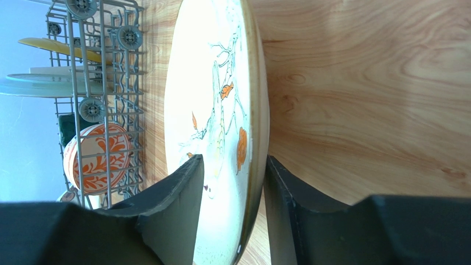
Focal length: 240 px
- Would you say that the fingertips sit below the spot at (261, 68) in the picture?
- Yes.
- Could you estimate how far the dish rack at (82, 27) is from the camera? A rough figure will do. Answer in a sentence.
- Its depth is about 287 millimeters.
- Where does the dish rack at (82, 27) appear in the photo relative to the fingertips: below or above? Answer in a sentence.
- In the photo, the dish rack at (82, 27) is above the fingertips.
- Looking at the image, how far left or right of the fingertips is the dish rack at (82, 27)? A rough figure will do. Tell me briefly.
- 183 millimeters left.
